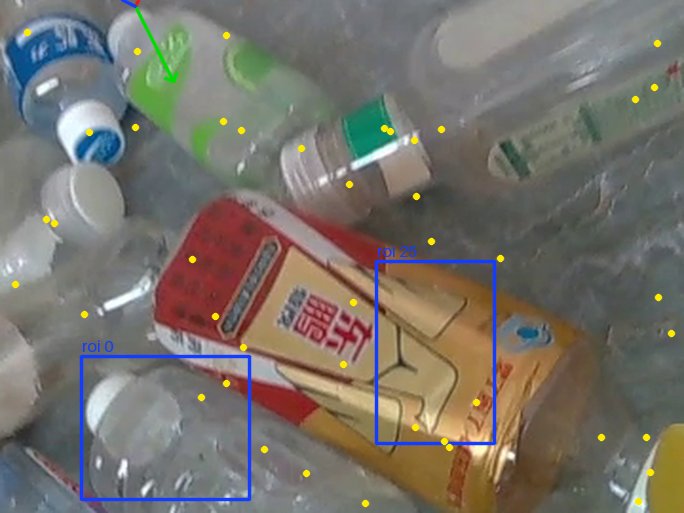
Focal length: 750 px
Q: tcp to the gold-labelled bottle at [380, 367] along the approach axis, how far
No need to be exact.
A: 10 cm
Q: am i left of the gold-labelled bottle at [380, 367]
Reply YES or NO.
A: YES
